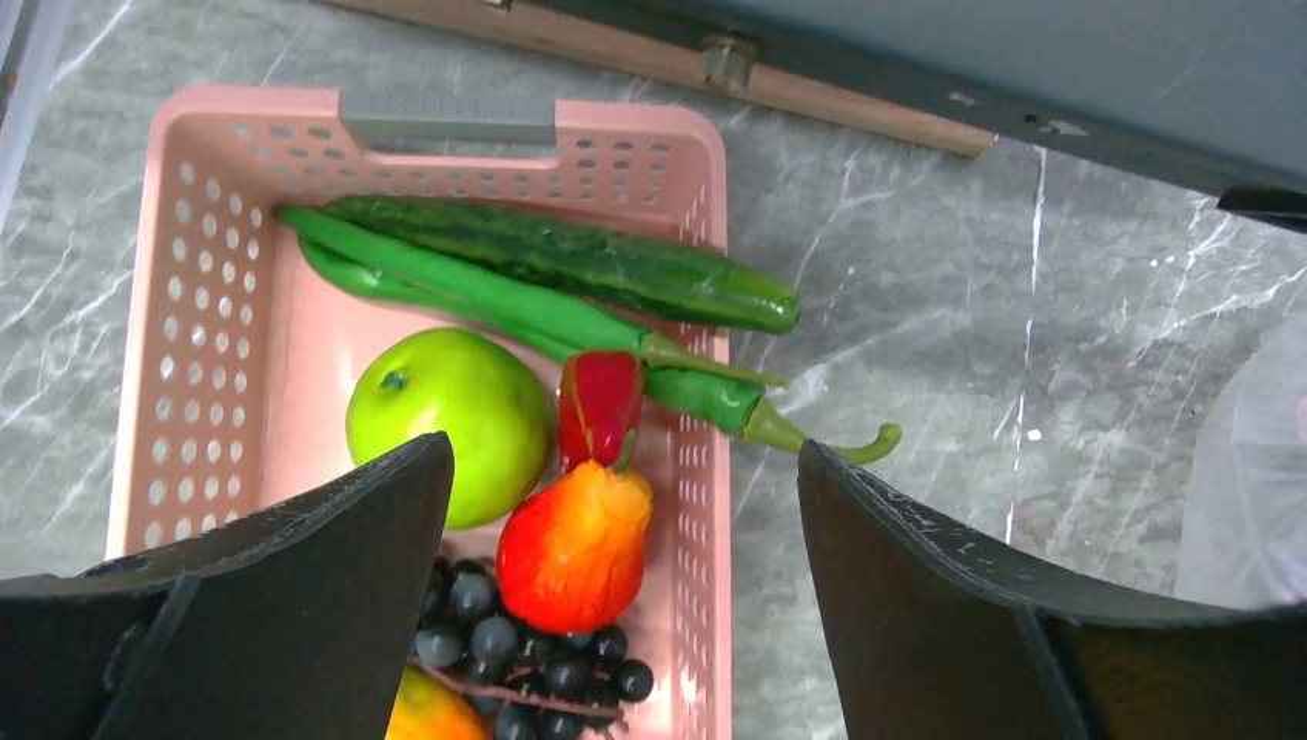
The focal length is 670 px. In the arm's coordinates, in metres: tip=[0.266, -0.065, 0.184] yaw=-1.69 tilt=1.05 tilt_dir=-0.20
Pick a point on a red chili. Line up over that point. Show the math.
Red chili: at (601, 404)
Spot straight below the gripper: (602, 461)
Gap right in the picture: about -0.002 m
Gap up in the picture: about 0.018 m
Picture right, in the arm's axes = (cos(yaw), sin(yaw)) = (cos(-1.69), sin(-1.69)) = (-0.119, -0.993)
Picture up, in the arm's axes = (-sin(yaw), cos(yaw)) = (0.993, -0.119)
Move = gap right * picture right + gap up * picture up = -0.002 * (-0.119, -0.993) + 0.018 * (0.993, -0.119) = (0.018, 0.000) m
Goal = tip + move = (0.266, -0.065) + (0.018, 0.000) = (0.284, -0.065) m
Length of the move = sqrt(0.018^2 + 0.000^2) = 0.018 m
Already lined up (within 0.02 m)? 0.018 < 0.02, so yes
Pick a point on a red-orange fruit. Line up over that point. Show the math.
Red-orange fruit: at (575, 543)
Spot straight below the gripper: (602, 461)
Gap right in the picture: about -0.009 m
Gap up in the picture: about -0.029 m
Picture right, in the arm's axes = (cos(yaw), sin(yaw)) = (cos(-1.69), sin(-1.69)) = (-0.119, -0.993)
Picture up, in the arm's axes = (-sin(yaw), cos(yaw)) = (0.993, -0.119)
Move = gap right * picture right + gap up * picture up = -0.009 * (-0.119, -0.993) + (-0.029) * (0.993, -0.119) = (-0.028, 0.012) m
Goal = tip + move = (0.266, -0.065) + (-0.028, 0.012) = (0.238, -0.053) m
Length of the move = sqrt((-0.028)^2 + 0.012^2) = 0.030 m
Already lined up (within 0.02 m)? 0.030 >= 0.02, so no
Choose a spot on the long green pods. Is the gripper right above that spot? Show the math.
Long green pods: at (510, 301)
Spot straight below the gripper: (602, 461)
Gap right in the picture: about -0.035 m
Gap up in the picture: about 0.060 m
Picture right, in the arm's axes = (cos(yaw), sin(yaw)) = (cos(-1.69), sin(-1.69)) = (-0.119, -0.993)
Picture up, in the arm's axes = (-sin(yaw), cos(yaw)) = (0.993, -0.119)
Move = gap right * picture right + gap up * picture up = -0.035 * (-0.119, -0.993) + 0.060 * (0.993, -0.119) = (0.064, 0.028) m
Goal = tip + move = (0.266, -0.065) + (0.064, 0.028) = (0.330, -0.037) m
Length of the move = sqrt(0.064^2 + 0.028^2) = 0.070 m
Lined up (within 0.02 m)? 0.070 >= 0.02, so no
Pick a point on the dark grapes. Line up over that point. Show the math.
Dark grapes: at (510, 639)
Spot straight below the gripper: (602, 461)
Gap right in the picture: about -0.032 m
Gap up in the picture: about -0.068 m
Picture right, in the arm's axes = (cos(yaw), sin(yaw)) = (cos(-1.69), sin(-1.69)) = (-0.119, -0.993)
Picture up, in the arm's axes = (-sin(yaw), cos(yaw)) = (0.993, -0.119)
Move = gap right * picture right + gap up * picture up = -0.032 * (-0.119, -0.993) + (-0.068) * (0.993, -0.119) = (-0.064, 0.040) m
Goal = tip + move = (0.266, -0.065) + (-0.064, 0.040) = (0.202, -0.025) m
Length of the move = sqrt((-0.064)^2 + 0.040^2) = 0.075 m
Already lined up (within 0.02 m)? 0.075 >= 0.02, so no
